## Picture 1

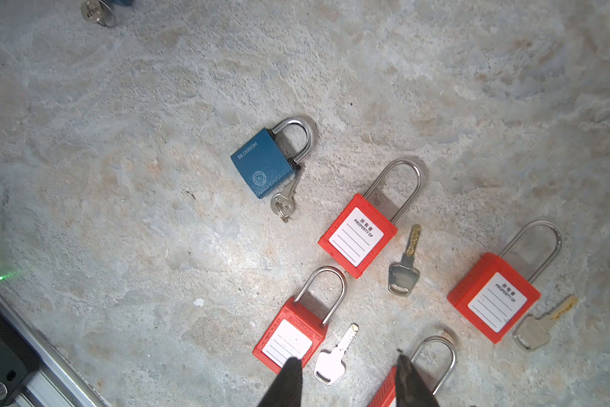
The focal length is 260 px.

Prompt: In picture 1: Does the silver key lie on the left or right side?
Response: right

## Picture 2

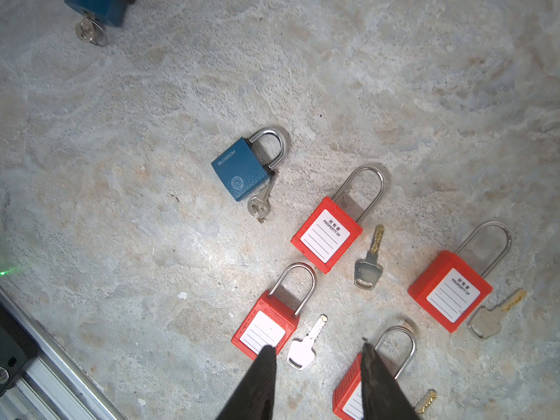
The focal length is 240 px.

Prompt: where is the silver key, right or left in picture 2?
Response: right

